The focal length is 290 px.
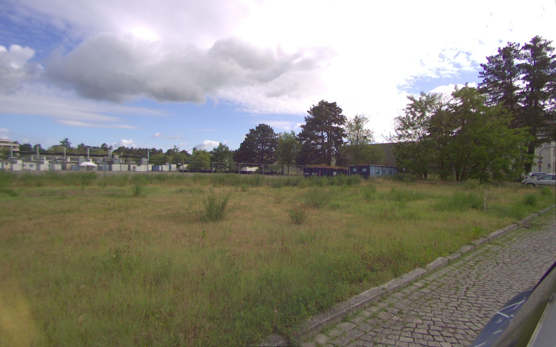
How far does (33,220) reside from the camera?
24.5 ft

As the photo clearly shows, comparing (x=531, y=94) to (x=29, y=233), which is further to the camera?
(x=531, y=94)

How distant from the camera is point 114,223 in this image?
728cm

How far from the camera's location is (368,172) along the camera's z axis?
98.8ft

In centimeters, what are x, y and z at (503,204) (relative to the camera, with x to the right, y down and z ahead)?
(831, 121, 1042)

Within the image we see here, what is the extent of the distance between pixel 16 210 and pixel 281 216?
832cm

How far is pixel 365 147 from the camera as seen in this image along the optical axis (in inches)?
2694

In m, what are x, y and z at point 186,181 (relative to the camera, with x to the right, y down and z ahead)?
(-6.71, 0.81, 22.10)

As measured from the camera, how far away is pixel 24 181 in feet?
62.9

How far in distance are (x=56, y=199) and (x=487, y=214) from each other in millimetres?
15592

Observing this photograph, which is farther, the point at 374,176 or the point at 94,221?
the point at 374,176

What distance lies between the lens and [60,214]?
872cm

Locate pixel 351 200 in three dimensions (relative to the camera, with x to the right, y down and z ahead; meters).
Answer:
(3.40, 1.28, 12.63)

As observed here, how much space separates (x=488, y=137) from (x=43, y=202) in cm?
3429

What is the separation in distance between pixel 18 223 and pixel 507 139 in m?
34.3

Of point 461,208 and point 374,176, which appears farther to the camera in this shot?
point 374,176

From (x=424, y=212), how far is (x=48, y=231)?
10.2 m

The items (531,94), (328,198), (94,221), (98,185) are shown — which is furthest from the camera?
(531,94)

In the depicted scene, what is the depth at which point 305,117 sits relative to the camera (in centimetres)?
7071

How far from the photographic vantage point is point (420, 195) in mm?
14273

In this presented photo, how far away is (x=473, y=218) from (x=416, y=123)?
85.7 ft

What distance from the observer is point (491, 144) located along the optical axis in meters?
29.4

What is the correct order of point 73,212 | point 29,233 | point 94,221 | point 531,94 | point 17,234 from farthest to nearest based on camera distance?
1. point 531,94
2. point 73,212
3. point 94,221
4. point 29,233
5. point 17,234
